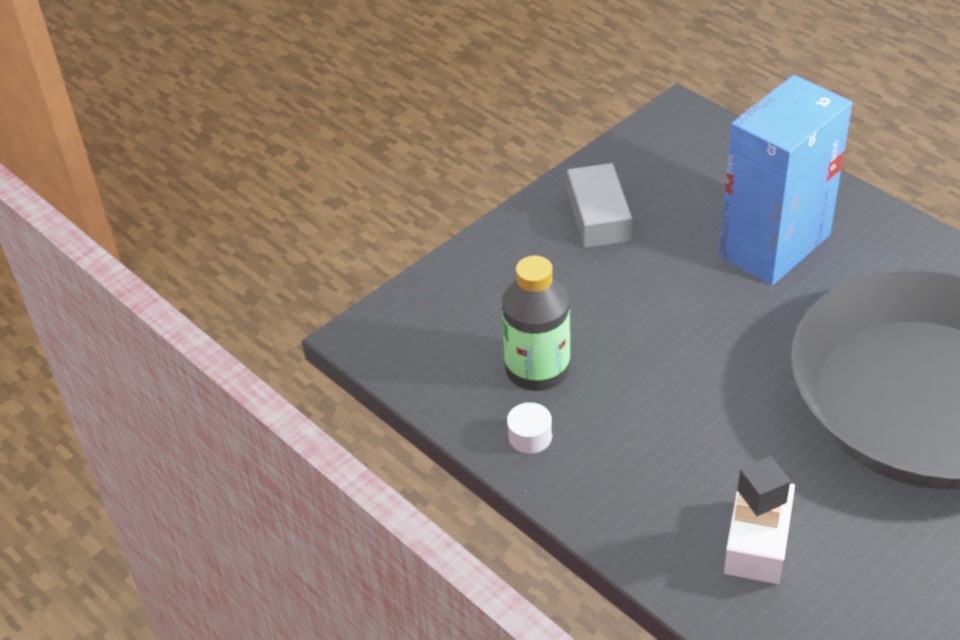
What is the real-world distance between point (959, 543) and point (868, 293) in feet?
0.842

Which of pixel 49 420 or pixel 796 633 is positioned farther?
pixel 49 420

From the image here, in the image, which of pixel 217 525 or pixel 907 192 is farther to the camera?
pixel 907 192

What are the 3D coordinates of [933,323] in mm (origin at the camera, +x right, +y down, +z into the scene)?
(414, 3, 1306)

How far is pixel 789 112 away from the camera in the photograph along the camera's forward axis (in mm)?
1278

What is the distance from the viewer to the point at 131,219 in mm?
2901

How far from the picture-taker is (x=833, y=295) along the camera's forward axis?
1.284m

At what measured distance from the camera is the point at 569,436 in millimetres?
1241

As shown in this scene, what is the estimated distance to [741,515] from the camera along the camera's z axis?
1.120 m

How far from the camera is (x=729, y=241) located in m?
1.365

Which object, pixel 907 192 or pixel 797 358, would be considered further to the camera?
pixel 907 192

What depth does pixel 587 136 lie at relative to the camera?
9.885ft

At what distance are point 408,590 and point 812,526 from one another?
1.563ft

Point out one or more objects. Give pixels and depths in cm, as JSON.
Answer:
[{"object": "cap", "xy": [529, 428], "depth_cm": 121.9}, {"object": "block", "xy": [599, 205], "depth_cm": 140.1}]

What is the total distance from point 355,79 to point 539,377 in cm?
204.4

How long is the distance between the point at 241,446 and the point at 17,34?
1724 millimetres

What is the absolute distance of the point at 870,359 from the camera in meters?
1.280

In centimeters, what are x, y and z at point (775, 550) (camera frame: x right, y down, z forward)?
(22.8, 17.8, 110.5)
